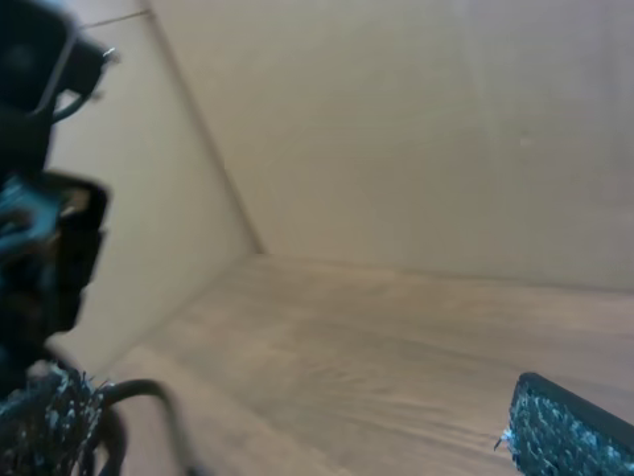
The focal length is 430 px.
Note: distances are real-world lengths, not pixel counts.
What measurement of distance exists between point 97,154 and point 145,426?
1.889 ft

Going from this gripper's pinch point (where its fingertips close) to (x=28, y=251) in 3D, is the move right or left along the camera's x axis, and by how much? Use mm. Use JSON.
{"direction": "left", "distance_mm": 78}

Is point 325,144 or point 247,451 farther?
point 325,144

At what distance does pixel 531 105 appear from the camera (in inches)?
20.16

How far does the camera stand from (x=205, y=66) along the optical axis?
906mm

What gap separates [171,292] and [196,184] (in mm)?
276

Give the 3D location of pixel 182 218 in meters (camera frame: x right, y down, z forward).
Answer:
(-0.333, -0.048, 1.054)

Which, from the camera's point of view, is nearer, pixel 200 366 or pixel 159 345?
pixel 200 366

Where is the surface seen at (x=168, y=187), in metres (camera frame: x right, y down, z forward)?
(-0.360, -0.123, 1.025)

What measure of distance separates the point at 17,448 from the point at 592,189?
1.949 ft

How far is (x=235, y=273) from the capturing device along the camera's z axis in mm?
1139

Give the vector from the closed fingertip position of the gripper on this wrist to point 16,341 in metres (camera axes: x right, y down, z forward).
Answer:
(-0.069, -0.009, 0.005)

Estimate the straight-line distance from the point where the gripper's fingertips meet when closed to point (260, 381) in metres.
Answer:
0.64

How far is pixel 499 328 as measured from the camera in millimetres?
589

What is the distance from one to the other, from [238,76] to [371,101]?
1.057 feet

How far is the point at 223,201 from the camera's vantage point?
3.678 ft

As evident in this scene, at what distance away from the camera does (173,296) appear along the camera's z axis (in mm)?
1047

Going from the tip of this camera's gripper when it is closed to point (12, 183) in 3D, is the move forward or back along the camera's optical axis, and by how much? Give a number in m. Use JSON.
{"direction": "forward", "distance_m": 0.053}

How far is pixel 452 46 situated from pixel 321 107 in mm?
261

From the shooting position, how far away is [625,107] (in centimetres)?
45.1

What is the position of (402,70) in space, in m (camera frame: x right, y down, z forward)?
(0.119, -0.234, 0.600)

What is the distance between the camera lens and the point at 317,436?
54.8 cm

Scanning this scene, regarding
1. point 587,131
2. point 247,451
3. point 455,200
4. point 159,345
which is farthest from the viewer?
point 159,345

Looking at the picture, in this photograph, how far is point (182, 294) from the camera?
106.2 centimetres

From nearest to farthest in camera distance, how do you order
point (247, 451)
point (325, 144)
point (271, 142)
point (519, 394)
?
1. point (519, 394)
2. point (247, 451)
3. point (325, 144)
4. point (271, 142)

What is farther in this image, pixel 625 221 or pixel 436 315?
pixel 436 315

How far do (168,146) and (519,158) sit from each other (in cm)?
78.1
